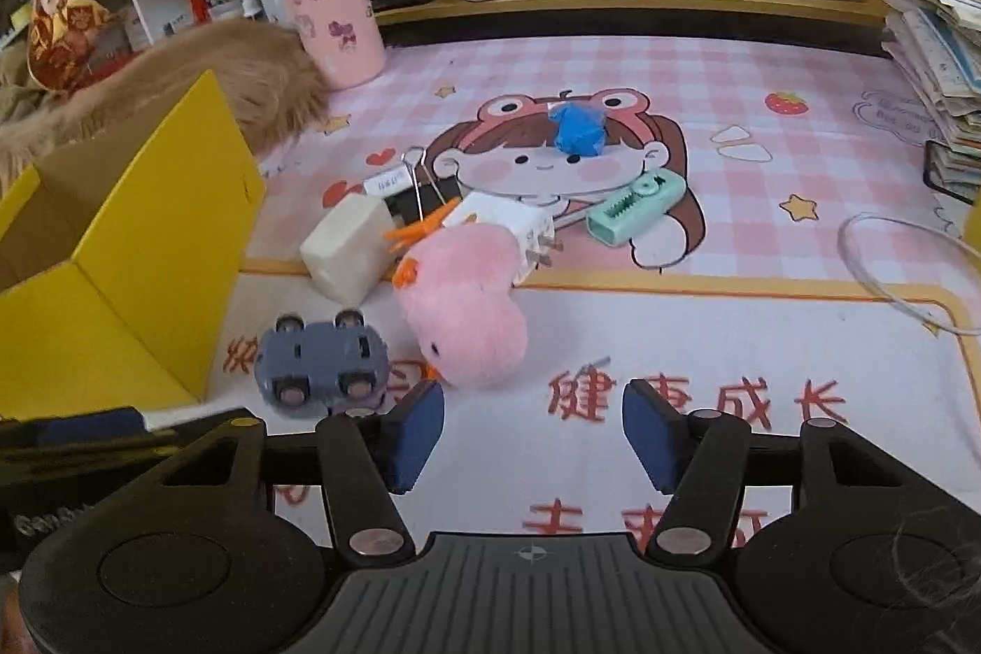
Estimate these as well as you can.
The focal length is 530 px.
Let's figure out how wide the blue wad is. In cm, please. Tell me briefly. Roughly 3.3 centimeters.
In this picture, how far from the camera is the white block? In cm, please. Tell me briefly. It's roughly 27.0 centimeters from the lens.
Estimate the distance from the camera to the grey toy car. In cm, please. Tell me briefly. It's 21.0 centimeters away.
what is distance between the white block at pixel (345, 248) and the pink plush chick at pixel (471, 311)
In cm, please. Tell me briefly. About 9.5 centimeters.
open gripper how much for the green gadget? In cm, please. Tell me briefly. Around 2.7 centimeters across.
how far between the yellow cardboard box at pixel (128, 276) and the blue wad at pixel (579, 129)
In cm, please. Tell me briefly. About 29.1 centimeters apart.
